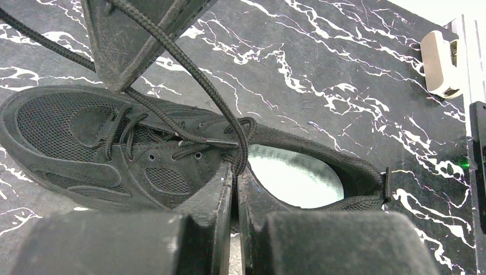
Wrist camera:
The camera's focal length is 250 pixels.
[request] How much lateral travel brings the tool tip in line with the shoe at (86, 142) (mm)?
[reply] 97 mm left
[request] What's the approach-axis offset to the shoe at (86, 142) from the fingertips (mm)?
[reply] 19 mm
